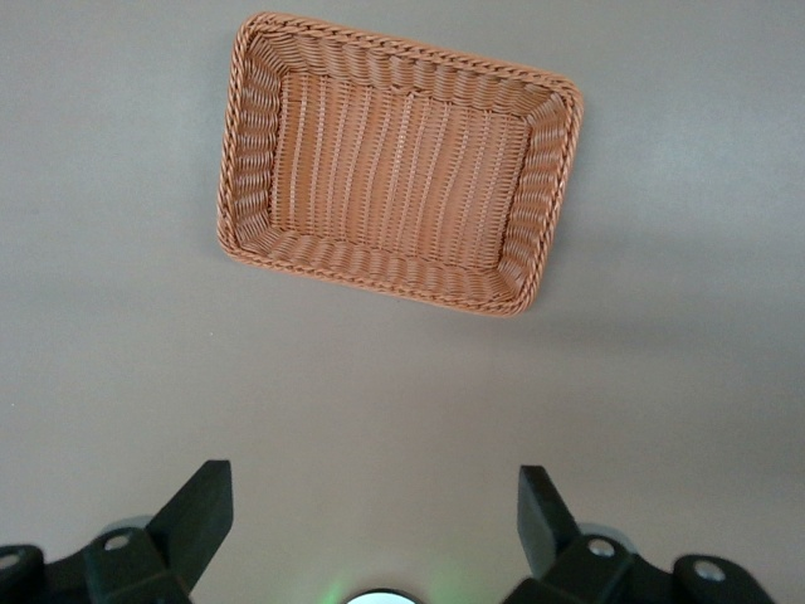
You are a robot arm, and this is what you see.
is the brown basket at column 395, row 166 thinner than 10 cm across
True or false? False.
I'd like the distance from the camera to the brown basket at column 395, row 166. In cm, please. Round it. 54 cm.
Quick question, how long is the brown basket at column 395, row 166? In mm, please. 344 mm.
